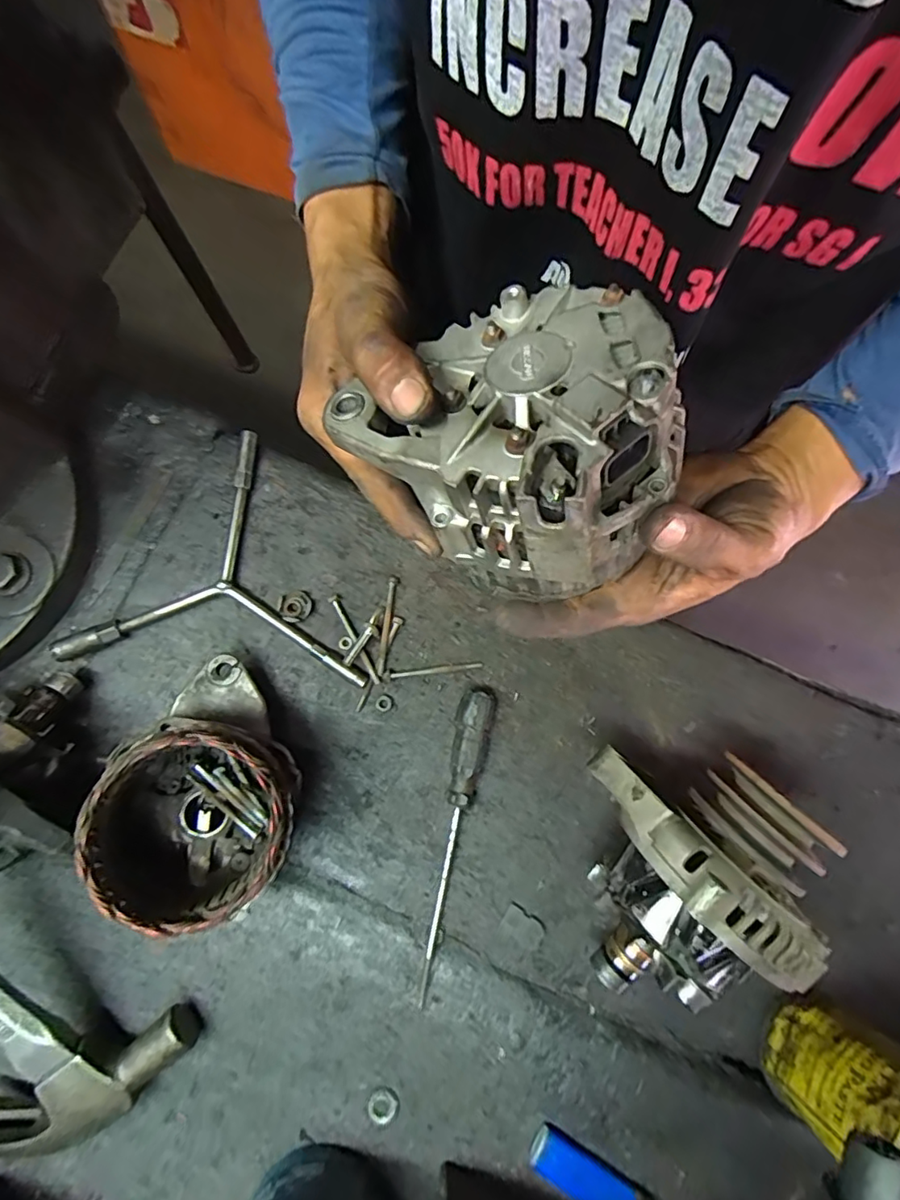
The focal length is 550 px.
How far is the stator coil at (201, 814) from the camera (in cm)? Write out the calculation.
Edge pixels: (75, 827), (293, 827)
Actual size across the view ≈ 12.8 cm
Size in the image = 293 − 75 = 218 px
Distance = focal length × actual size ÷ size in the image = 550 × 12.8 ÷ 218 = 32.3 cm
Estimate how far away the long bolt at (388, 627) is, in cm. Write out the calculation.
Edge pixels: (396, 577), (380, 677)
Actual size across the view ≈ 8.0 cm
Size in the image = √((396 − 380)² + (677 − 577)²) = 101 px
Distance = focal length × actual size ÷ size in the image = 550 × 8.0 ÷ 101 = 43.6 cm
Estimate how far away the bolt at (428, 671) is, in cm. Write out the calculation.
Edge pixels: (386, 676), (482, 665)
Actual size across the view ≈ 7.4 cm
Size in the image = √((482 − 386)² + (676 − 665)²) = 97 px
Distance = focal length × actual size ÷ size in the image = 550 × 7.4 ÷ 97 = 42.0 cm
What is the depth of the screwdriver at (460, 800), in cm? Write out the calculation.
Edge pixels: (483, 686), (418, 1006)
Actual size across the view ≈ 23.2 cm
Size in the image = √((483 − 418)² + (1006 − 686)²) = 327 px
Distance = focal length × actual size ÷ size in the image = 550 × 23.2 ÷ 327 = 39.0 cm
